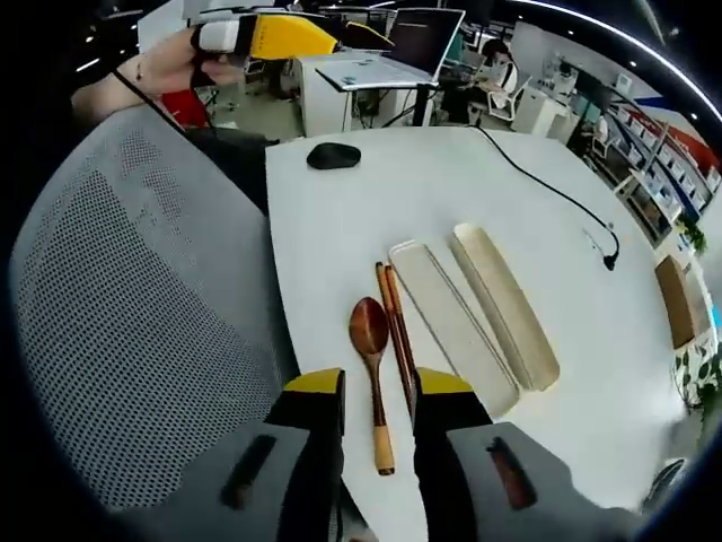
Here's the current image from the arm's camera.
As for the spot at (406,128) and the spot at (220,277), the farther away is the spot at (406,128).
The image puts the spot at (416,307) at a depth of 0.262 meters.
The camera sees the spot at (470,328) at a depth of 0.250 meters.
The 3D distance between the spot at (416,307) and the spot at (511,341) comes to 0.120 meters.
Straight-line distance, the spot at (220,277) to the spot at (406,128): 0.552 meters.
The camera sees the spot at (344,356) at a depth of 0.227 meters.
